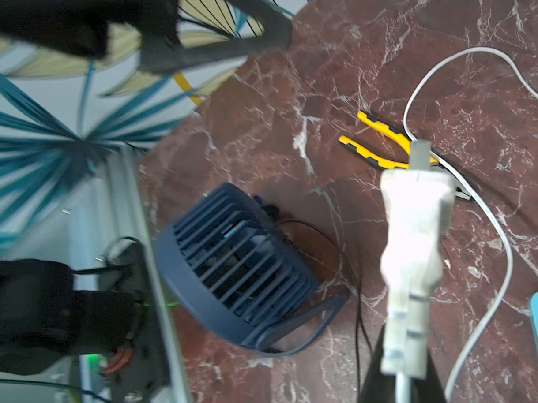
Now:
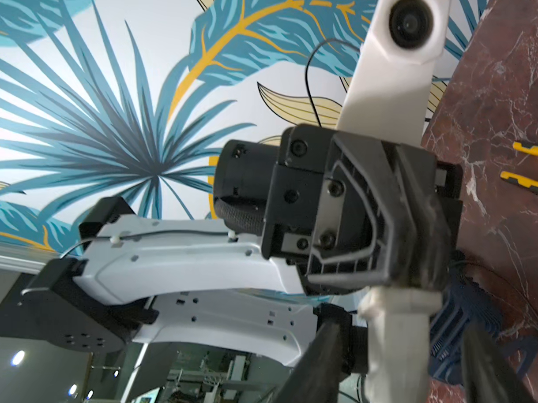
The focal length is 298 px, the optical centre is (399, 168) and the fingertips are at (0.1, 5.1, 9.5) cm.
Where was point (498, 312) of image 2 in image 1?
[310, 271]
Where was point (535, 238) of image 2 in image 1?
[360, 204]
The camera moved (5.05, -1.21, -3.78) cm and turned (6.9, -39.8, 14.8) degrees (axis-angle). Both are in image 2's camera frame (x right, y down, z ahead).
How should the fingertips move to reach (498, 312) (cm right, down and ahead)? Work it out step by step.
Match in image 1: (310, 271)
Lens distortion: small
With the camera's turn undone = (310, 271) rotated by (-6.9, 39.8, -14.8) degrees = (566, 316)
Disparity in x = 566 - 498 = 68 px
Pixels from centre = 566 - 399 = 167 px
Depth = (focal length * move right - pixels from centre * move ahead) / disparity = (298 * 5.05 - 167 * (-3.78)) / 68 = (1504.9 - (-631.26)) / 68 = 2136.16 / 68 = 31.4 cm
Right of the camera ≈ 10.4 cm
Down from the camera ≈ 14.2 cm
From the fingertips = (right, down, depth) - fingertips = (10.4, 14.2, 31.4) - (0.1, 5.1, 9.5) = (10.3, 9.1, 21.9) cm
Between the fingers? no
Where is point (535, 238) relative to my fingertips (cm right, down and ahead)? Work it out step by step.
Match in image 1: (360, 204)
Lens distortion: small
With the camera's turn undone = (360, 204) rotated by (-6.9, 39.8, -14.8) degrees = (607, 232)
Disparity in x = 607 - 535 = 72 px
Pixels from centre = 607 - 399 = 208 px
Depth = (focal length * move right - pixels from centre * move ahead) / disparity = (298 * 5.05 - 208 * (-3.78)) / 72 = (1504.9 - (-786.24)) / 72 = 2291.14 / 72 = 31.8 cm
Right of the camera ≈ 14.5 cm
Down from the camera ≈ 7.0 cm
From the fingertips = (right, down, depth) - fingertips = (14.5, 7.0, 31.8) - (0.1, 5.1, 9.5) = (14.4, 1.9, 22.3) cm
Between the fingers? no
